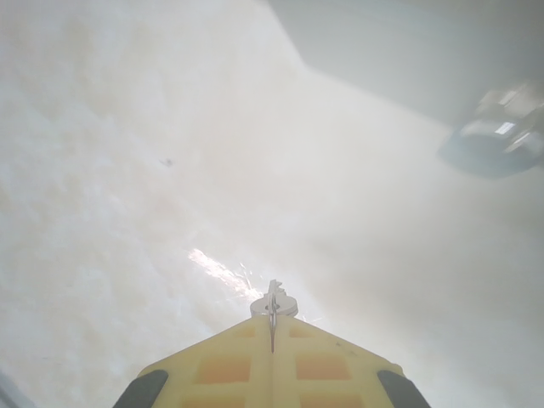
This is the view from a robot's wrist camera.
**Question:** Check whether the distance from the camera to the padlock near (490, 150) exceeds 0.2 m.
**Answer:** No

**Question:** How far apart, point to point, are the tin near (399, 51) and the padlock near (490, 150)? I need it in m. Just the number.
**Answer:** 0.041

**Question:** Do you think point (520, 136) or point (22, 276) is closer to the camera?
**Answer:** point (520, 136)

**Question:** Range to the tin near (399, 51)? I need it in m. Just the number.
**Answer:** 0.080

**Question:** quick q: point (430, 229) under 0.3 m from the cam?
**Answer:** Yes

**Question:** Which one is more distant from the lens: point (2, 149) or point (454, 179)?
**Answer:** point (2, 149)

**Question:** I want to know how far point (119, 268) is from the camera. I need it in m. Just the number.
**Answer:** 0.181

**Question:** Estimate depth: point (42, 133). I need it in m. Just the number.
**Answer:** 0.196

